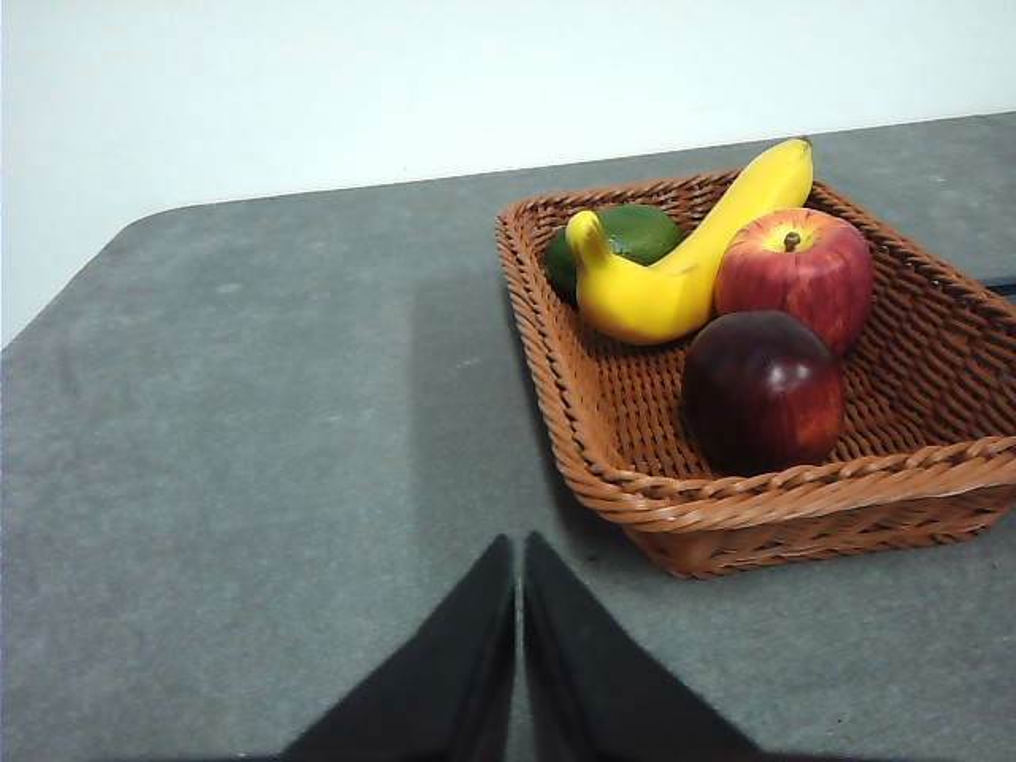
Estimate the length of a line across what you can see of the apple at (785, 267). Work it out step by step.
True span: about 6.6 cm
Edges: (727, 248), (870, 297)
Span in pixels = sqrt((870 - 727)^2 + (297 - 248)^2) = 151 px
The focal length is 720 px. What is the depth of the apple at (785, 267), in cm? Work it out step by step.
Distance from the camera = focal length * true span / span in pixels = 720 * 6.6 / 151 = 31.5 cm
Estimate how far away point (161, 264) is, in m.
0.565
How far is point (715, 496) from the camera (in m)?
0.213
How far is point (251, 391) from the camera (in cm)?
39.7
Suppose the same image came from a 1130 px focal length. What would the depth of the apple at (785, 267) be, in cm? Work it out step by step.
Distance from the camera = focal length * true span / span in pixels = 1130 * 6.6 / 151 = 49.4 cm
